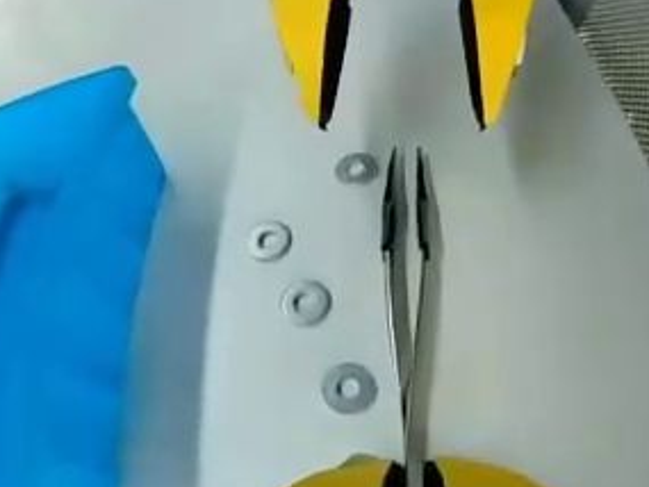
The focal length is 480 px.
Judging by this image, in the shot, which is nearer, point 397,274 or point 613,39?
point 397,274

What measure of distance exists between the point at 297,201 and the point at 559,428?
0.12 m

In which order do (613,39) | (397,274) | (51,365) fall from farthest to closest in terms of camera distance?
(613,39), (397,274), (51,365)

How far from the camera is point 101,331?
0.467ft

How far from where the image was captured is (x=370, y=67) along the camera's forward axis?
0.708 ft

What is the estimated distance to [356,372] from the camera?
14.0cm

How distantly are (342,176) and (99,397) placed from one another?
0.12 metres

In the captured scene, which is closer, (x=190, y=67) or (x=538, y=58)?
(x=538, y=58)

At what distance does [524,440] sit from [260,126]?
0.16 m

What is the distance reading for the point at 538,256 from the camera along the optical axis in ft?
0.49

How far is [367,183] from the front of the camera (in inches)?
6.99

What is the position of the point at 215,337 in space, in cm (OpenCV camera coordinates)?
(-3.7, 3.1, 15.5)

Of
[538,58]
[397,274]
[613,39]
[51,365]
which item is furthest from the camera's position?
[613,39]

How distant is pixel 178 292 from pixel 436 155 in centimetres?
10.8

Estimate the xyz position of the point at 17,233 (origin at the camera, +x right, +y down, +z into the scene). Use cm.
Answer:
(-15.2, -0.5, 20.2)

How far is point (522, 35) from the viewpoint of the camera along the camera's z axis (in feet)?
0.41

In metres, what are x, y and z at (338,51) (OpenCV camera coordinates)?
(0.003, -0.061, 0.145)

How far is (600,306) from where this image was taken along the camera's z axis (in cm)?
13.4

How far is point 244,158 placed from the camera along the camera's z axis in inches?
7.77

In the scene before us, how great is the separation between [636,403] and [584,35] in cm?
23.7

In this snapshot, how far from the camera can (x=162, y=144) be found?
0.700 ft

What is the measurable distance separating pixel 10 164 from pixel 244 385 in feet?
0.53

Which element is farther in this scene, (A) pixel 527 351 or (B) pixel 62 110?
(B) pixel 62 110
